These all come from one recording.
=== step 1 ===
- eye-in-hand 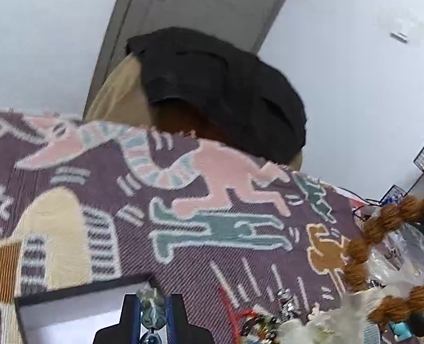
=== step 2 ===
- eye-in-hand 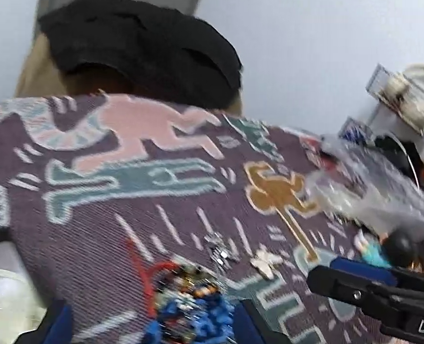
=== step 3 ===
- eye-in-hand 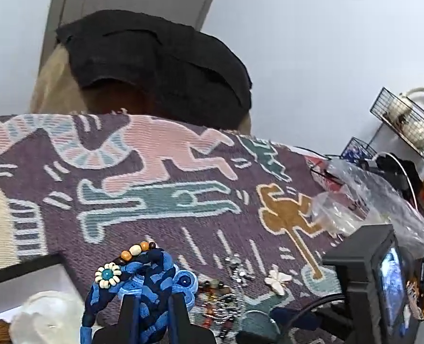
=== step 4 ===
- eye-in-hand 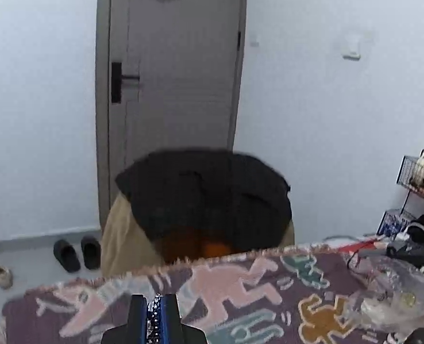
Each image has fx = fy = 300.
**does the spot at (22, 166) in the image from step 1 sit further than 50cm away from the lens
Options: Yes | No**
No

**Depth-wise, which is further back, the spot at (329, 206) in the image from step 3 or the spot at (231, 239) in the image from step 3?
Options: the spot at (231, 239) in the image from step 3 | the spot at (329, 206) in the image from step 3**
the spot at (329, 206) in the image from step 3

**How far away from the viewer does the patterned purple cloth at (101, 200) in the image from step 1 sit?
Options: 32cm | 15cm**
32cm

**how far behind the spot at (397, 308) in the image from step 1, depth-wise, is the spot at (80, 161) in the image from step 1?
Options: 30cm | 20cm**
20cm

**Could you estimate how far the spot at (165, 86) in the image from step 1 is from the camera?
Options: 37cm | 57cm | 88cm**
57cm

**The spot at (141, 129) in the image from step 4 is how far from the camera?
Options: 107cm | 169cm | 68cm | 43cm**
169cm

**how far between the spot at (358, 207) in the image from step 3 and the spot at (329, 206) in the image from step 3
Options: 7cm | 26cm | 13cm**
7cm

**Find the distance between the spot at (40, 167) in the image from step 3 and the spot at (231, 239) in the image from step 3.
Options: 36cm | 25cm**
25cm

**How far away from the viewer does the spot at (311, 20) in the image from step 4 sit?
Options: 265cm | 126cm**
126cm

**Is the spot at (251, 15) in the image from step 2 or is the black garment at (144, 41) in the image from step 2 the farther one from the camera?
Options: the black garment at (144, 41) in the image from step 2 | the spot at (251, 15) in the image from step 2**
the spot at (251, 15) in the image from step 2

